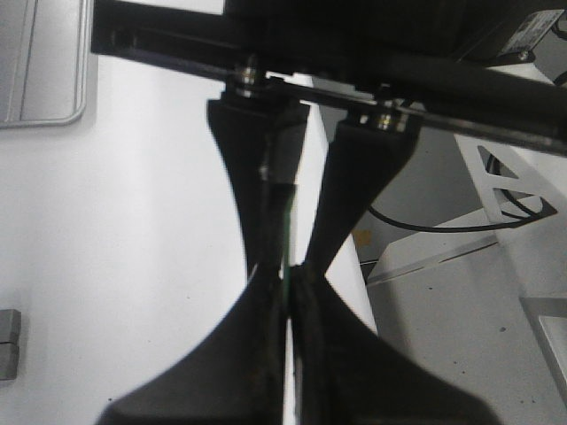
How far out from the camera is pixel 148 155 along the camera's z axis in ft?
1.06

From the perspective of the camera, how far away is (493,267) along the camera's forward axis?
23.05 inches

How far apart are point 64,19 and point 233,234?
24.1 cm

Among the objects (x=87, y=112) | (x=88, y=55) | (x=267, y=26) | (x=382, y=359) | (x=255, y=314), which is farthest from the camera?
(x=88, y=55)

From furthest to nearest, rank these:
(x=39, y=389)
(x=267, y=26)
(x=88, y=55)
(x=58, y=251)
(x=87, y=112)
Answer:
(x=88, y=55)
(x=87, y=112)
(x=58, y=251)
(x=39, y=389)
(x=267, y=26)

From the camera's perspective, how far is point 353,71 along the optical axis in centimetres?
11.7

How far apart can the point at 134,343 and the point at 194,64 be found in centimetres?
19.3

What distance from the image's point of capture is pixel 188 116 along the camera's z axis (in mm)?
345

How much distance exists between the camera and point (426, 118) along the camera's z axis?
11.8 cm

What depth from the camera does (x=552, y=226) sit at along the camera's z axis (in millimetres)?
387

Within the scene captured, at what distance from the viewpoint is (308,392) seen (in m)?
0.08

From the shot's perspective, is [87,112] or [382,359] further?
[87,112]

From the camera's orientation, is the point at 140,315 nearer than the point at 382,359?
No

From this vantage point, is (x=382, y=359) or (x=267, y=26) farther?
(x=267, y=26)

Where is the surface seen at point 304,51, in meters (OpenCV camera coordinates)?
(0.005, -0.038, 0.118)

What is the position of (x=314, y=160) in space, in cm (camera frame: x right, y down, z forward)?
(2.4, -2.5, 34.2)

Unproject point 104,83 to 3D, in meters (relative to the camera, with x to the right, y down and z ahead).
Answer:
(-0.143, -0.087, 0.348)

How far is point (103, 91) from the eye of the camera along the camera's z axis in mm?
345

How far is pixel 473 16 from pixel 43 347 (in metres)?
0.28

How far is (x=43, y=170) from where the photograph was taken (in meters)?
0.31

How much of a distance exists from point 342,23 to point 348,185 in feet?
0.15

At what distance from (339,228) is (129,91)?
269mm

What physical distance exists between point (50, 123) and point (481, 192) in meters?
0.36
